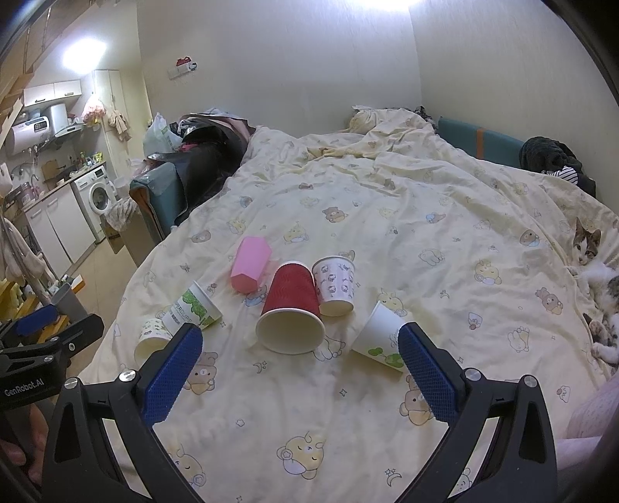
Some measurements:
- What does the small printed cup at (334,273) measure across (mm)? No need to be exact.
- around 55 millimeters
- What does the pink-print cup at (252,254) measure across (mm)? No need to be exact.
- around 55 millimeters
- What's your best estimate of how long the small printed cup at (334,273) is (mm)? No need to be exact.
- around 89 millimeters
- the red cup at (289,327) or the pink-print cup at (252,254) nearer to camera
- the red cup
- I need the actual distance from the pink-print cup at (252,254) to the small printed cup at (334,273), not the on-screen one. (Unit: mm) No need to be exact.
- around 158 millimeters
